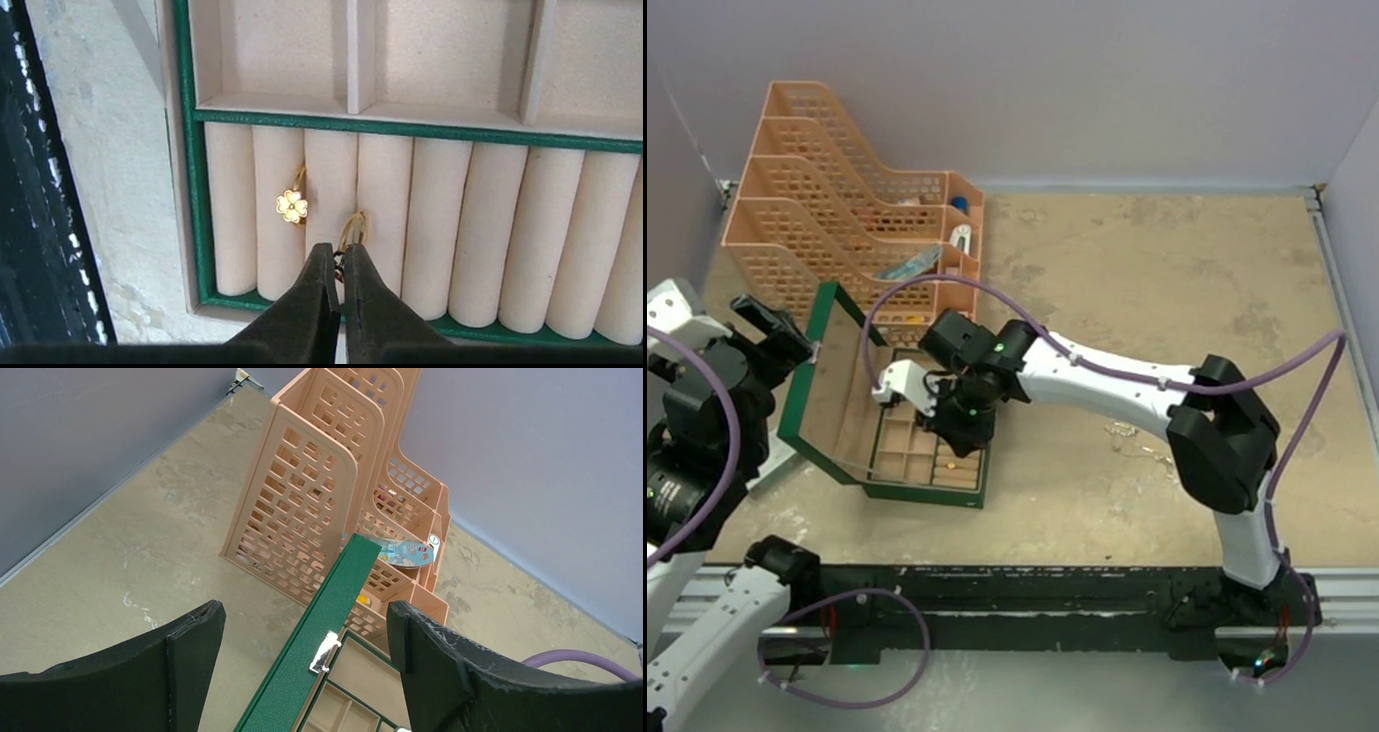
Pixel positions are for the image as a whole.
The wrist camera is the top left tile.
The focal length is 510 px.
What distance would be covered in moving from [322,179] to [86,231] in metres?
0.152

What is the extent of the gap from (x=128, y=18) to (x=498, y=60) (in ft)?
0.481

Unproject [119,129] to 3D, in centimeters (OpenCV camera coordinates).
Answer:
(-8.8, -2.3, 22.8)

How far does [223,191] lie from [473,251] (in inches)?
3.17

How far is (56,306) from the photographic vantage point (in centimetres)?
26.9

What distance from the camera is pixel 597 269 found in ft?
0.479

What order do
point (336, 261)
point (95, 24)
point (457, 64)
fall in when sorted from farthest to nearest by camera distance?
point (95, 24), point (457, 64), point (336, 261)

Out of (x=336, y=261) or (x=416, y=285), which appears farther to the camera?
(x=416, y=285)

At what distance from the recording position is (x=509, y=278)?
0.155 meters

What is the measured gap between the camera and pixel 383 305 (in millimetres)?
95

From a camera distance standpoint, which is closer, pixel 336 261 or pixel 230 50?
pixel 336 261

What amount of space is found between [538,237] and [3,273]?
259 mm

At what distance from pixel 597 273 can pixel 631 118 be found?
0.046 metres

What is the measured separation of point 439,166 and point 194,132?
0.074m

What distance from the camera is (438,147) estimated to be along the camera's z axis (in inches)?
5.68

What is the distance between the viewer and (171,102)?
14.8cm

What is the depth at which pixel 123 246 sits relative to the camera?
25.1cm

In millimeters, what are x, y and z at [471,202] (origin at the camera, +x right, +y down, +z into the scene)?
(45, 6, 149)

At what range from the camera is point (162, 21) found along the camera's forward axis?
0.465 ft

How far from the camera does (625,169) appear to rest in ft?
0.440

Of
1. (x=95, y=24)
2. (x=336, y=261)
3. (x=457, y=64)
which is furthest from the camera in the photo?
(x=95, y=24)

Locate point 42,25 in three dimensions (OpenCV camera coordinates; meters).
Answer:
(-0.116, -0.065, 0.219)

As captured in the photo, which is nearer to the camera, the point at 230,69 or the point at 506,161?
the point at 506,161
